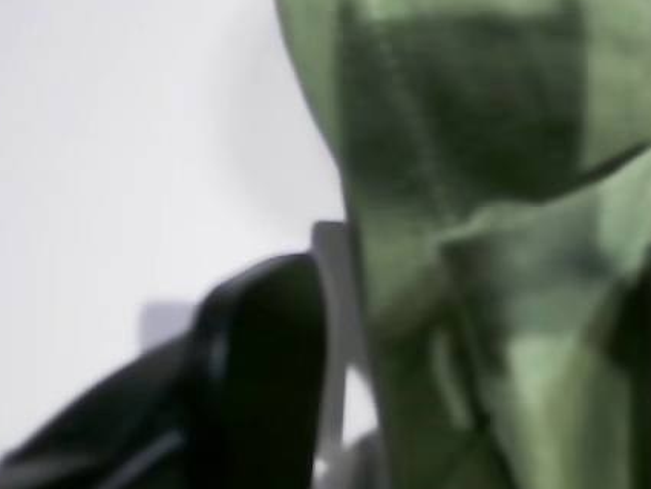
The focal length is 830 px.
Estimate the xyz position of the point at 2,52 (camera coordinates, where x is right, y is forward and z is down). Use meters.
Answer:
(-0.059, 0.183, -0.035)

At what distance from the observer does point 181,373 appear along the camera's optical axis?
0.303 feet

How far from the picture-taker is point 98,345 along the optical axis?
171mm

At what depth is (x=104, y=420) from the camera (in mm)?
88

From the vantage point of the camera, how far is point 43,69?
0.587 feet

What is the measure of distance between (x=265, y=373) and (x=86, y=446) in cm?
2.4

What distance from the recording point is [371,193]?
12.6 centimetres

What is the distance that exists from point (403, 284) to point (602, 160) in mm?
34

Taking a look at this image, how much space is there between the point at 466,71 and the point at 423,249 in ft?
0.08

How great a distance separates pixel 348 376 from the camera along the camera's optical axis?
14.3 cm

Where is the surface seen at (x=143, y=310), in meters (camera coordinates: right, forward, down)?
(-0.033, 0.167, 0.013)

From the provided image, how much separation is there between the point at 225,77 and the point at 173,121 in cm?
1.3

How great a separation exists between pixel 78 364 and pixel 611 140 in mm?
111

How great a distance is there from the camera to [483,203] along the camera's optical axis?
121mm

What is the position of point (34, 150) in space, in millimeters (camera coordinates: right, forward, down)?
(-54, 179, -17)

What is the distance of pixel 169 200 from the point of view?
0.17 metres

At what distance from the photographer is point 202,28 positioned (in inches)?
6.47
